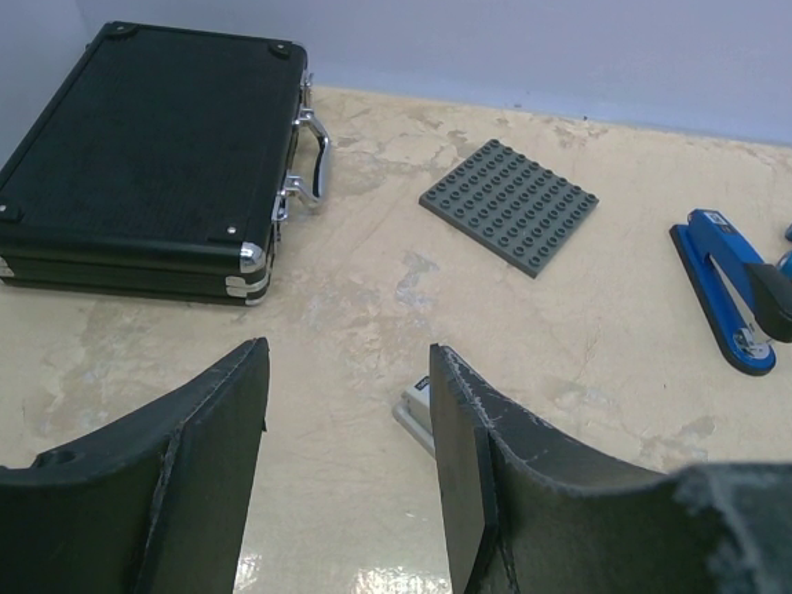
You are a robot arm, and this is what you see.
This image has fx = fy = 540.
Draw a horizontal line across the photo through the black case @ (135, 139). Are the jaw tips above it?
no
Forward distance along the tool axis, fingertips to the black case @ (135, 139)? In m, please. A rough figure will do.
0.28
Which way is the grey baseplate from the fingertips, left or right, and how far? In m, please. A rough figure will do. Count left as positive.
-0.13
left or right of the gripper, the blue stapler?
right
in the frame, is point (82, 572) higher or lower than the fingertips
lower
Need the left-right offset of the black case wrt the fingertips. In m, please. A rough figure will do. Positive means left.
0.18
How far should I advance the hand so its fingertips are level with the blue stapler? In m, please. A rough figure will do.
0.19
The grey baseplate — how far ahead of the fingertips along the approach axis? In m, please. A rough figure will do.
0.30
